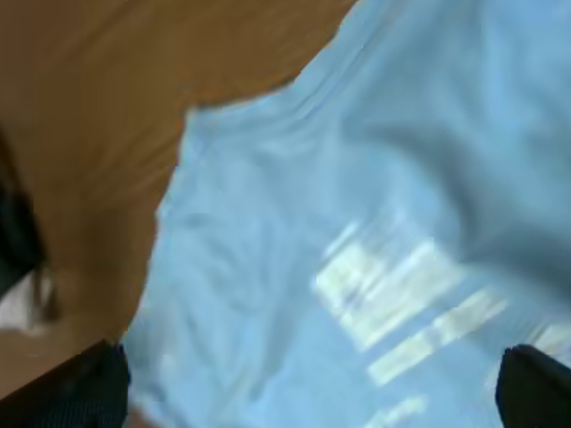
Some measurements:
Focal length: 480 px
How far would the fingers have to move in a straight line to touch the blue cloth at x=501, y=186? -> 13.3 cm
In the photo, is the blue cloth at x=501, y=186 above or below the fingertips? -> above
